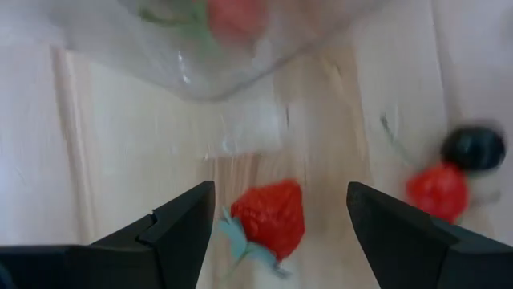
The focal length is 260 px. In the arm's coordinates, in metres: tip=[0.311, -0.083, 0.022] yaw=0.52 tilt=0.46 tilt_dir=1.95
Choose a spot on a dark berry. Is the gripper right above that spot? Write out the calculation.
Dark berry: at (473, 148)
Spot straight below the gripper: (281, 191)
Offset right in the image ≈ 0.085 m
Offset up in the image ≈ 0.018 m
Image right, in the arm's axes = (cos(yaw), sin(yaw)) = (cos(0.52), sin(0.52)) = (0.868, 0.497)
Image up, in the arm's axes = (-sin(yaw), cos(yaw)) = (-0.497, 0.868)
Move = offset right * image right + offset up * image up = 0.085 * (0.868, 0.497) + 0.018 * (-0.497, 0.868) = (0.065, 0.058) m
Goal = tip + move = (0.311, -0.083) + (0.065, 0.058) = (0.376, -0.025) m
Length of the move = sqrt(0.065^2 + 0.058^2) = 0.087 m
Lined up (within 0.02 m)? 0.087 >= 0.02, so no
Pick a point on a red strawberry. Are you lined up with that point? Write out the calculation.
Red strawberry: at (268, 221)
Spot straight below the gripper: (281, 191)
Offset right in the image ≈ -0.006 m
Offset up in the image ≈ -0.012 m
Image right, in the arm's axes = (cos(yaw), sin(yaw)) = (cos(0.52), sin(0.52)) = (0.868, 0.497)
Image up, in the arm's axes = (-sin(yaw), cos(yaw)) = (-0.497, 0.868)
Move = offset right * image right + offset up * image up = -0.006 * (0.868, 0.497) + (-0.012) * (-0.497, 0.868) = (0.001, -0.013) m
Goal = tip + move = (0.311, -0.083) + (0.001, -0.013) = (0.312, -0.096) m
Length of the move = sqrt(0.001^2 + (-0.013)^2) = 0.013 m
Lined up (within 0.02 m)? 0.013 < 0.02, so yes
